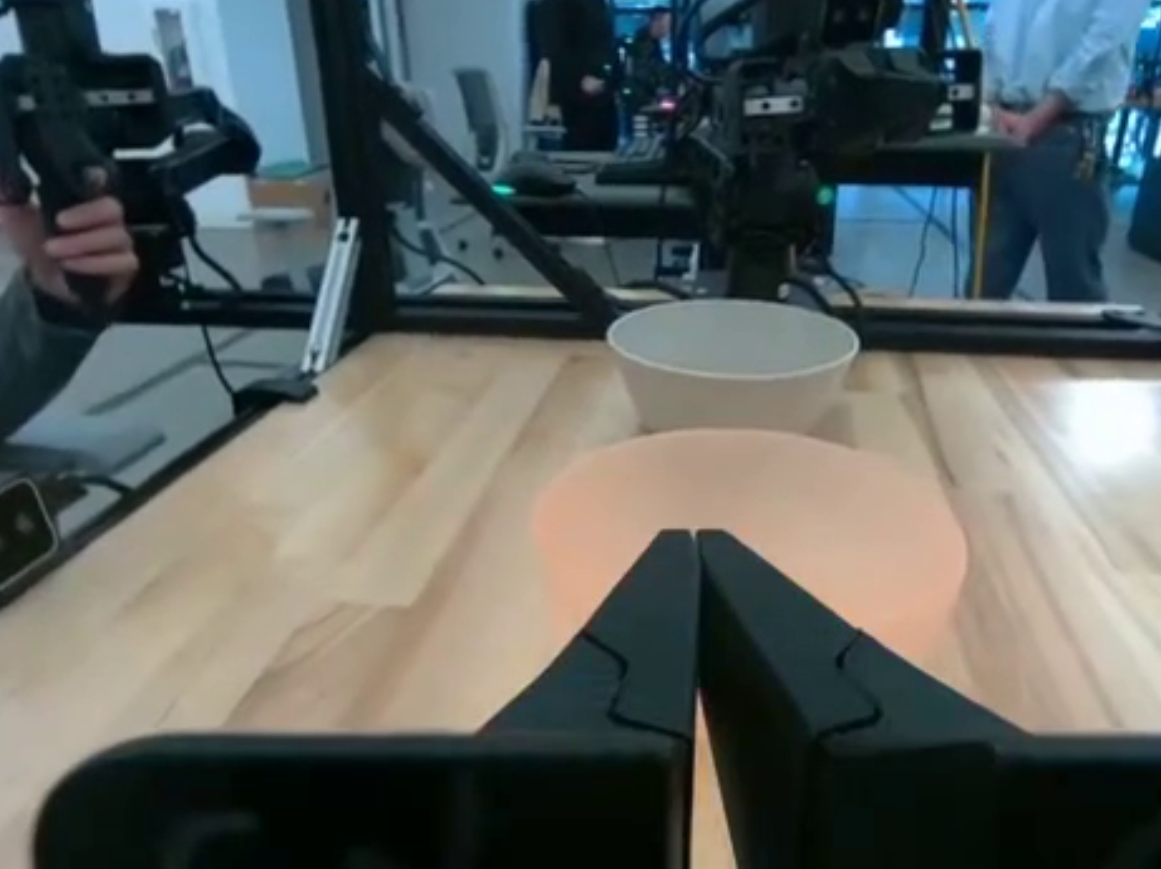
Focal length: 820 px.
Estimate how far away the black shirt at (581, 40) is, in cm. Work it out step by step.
Physical size ~ 33.1 cm
Opposite edges: (545, 40), (613, 40)
Size in pixels = 613 - 545 = 68 px
Distance from the camera = focal length * physical size / size in pixels = 820 * 33.1 / 68 = 399.1 cm
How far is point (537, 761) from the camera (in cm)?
3.5
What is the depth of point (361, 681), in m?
0.345
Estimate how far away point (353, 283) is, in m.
0.759
